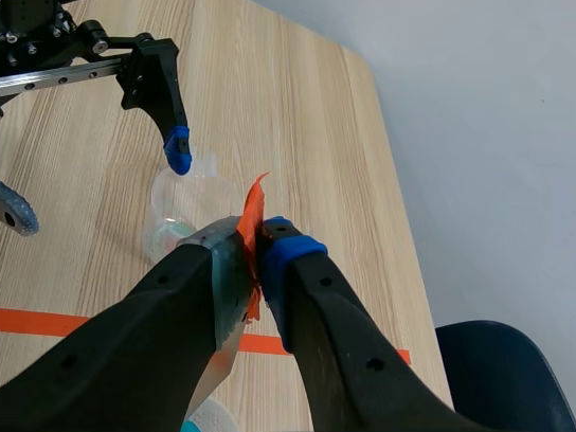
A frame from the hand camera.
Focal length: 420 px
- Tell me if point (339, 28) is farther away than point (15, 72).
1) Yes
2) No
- 1
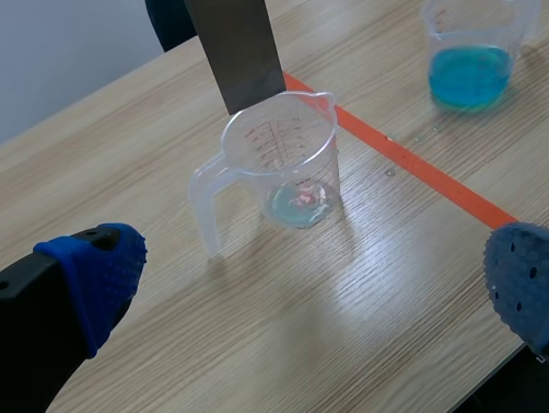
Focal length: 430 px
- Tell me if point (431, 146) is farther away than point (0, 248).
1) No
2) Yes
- 1
